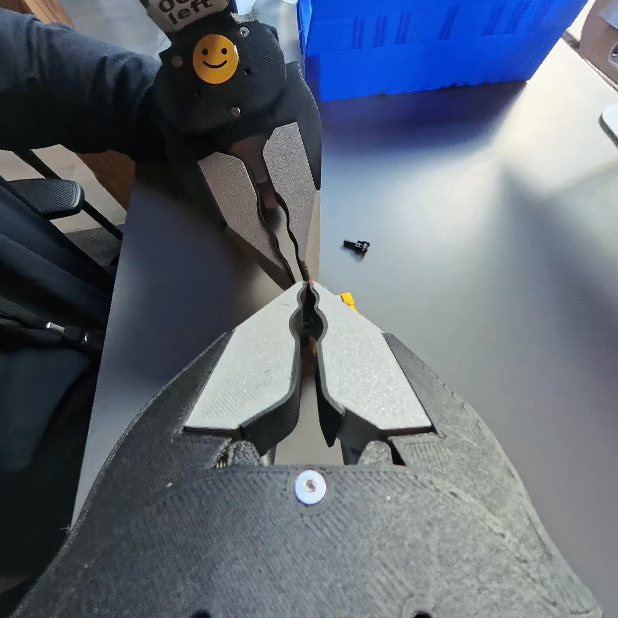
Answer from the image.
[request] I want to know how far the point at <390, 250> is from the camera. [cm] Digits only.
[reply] 24.1
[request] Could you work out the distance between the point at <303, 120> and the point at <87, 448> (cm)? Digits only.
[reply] 26.4
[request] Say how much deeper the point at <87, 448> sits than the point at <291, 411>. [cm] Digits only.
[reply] 11.1
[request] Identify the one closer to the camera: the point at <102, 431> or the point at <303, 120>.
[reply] point at <303, 120>
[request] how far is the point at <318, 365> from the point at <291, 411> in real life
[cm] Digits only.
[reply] 1.7
